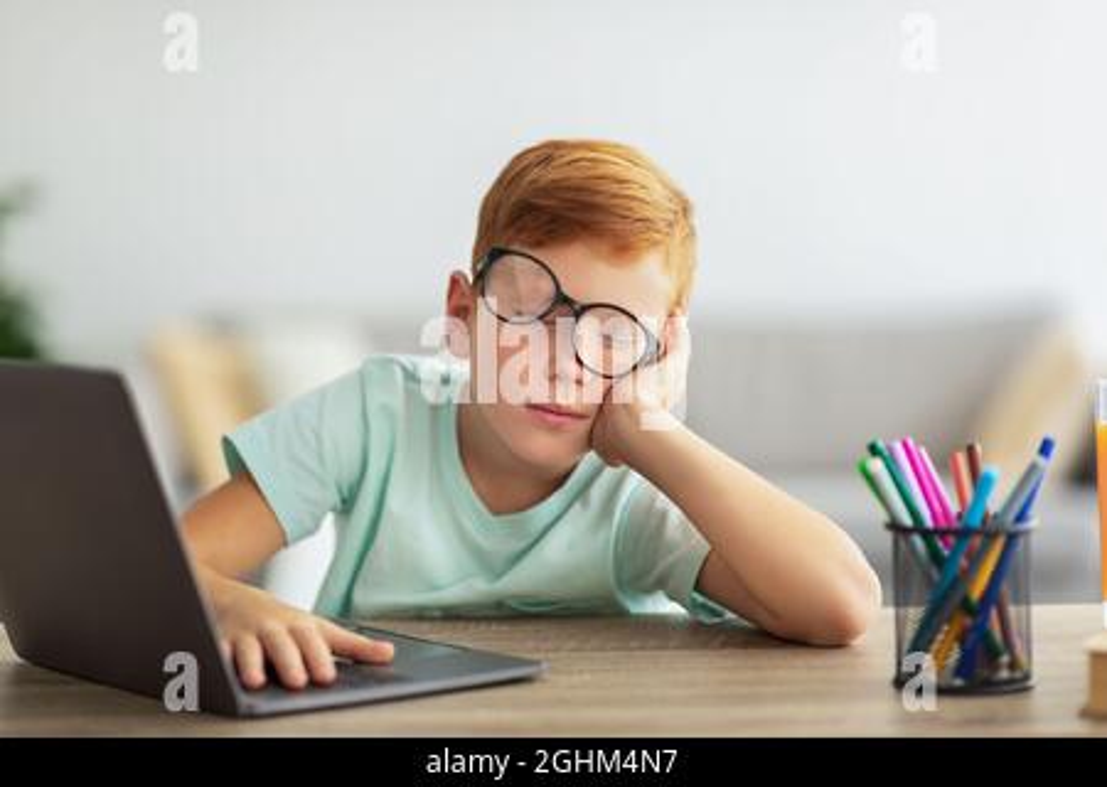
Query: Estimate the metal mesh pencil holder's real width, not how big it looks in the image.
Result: 0.08 m
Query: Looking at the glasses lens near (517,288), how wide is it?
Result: 0.05 m
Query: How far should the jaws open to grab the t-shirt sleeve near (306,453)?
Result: 0.12 m
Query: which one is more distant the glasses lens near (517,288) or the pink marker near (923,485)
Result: the glasses lens
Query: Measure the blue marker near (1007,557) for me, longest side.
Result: 0.15 m
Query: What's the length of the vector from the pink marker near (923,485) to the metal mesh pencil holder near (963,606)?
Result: 0.08 m
